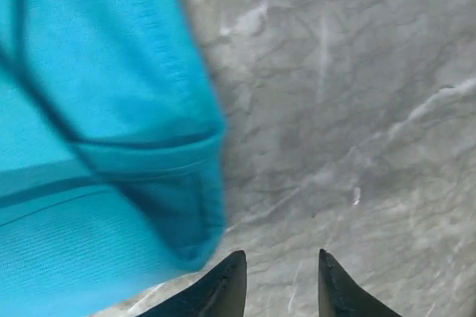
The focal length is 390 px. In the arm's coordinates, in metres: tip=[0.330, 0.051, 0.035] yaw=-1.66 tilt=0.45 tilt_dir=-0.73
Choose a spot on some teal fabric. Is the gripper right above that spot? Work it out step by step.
Teal fabric: pixel (98, 125)
Going straight down, the gripper lands at: (266, 228)
Offset right in the picture ≈ -0.056 m
Offset up in the picture ≈ 0.051 m
Picture right, in the arm's axes = (cos(yaw), sin(yaw)) = (cos(-1.66), sin(-1.66)) = (-0.089, -0.996)
Picture up, in the arm's axes = (-sin(yaw), cos(yaw)) = (0.996, -0.089)
Move = offset right × picture right + offset up × picture up = -0.056 × (-0.089, -0.996) + 0.051 × (0.996, -0.089) = (0.056, 0.051) m
Goal = tip + move = (0.330, 0.051) + (0.056, 0.051) = (0.386, 0.102) m
Length of the move = √(0.056² + 0.051²) = 0.076 m
Lined up (within 0.02 m)? 0.076 ≥ 0.02, so no
